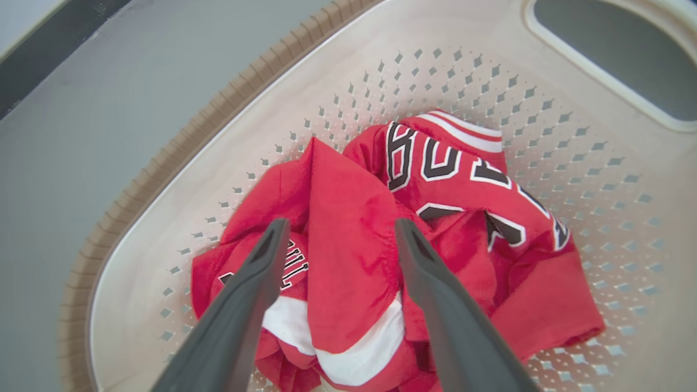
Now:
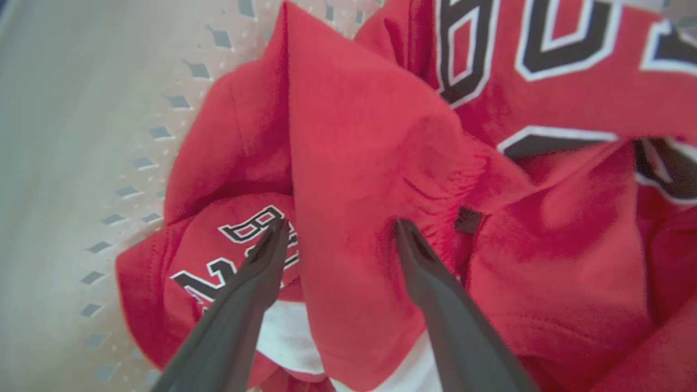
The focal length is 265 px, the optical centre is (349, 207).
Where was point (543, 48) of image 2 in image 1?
[432, 167]
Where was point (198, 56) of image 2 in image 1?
[268, 155]
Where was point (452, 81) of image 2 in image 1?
[394, 177]
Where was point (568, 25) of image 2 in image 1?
[441, 158]
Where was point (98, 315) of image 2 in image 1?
[170, 296]
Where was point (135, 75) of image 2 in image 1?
[239, 162]
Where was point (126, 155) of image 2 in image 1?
[217, 200]
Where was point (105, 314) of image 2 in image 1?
[173, 297]
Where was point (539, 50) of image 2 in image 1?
[430, 167]
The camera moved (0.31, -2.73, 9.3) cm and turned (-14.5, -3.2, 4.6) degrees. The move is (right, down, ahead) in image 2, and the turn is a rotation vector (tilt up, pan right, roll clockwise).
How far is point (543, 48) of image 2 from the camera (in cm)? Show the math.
In image 1: (432, 167)
Lens distortion: too large to triangulate
Depth ≈ 8.3 cm
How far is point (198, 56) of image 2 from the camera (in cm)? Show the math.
In image 1: (268, 155)
Lens distortion: small
Without the rotation = (268, 155) rotated by (14.5, 3.2, -4.6) degrees = (271, 88)
Disparity in x = 271 − 198 = 73 px
Pixels from centre = 271 − 349 = -78 px
Depth = (focal length × move right − pixels from centre × move ahead) ÷ disparity = (265 × 0.31 − (-78) × 9.3) ÷ 73 = (82.15 − (-725.4)) ÷ 73 = 807.55 ÷ 73 = 11.1 cm
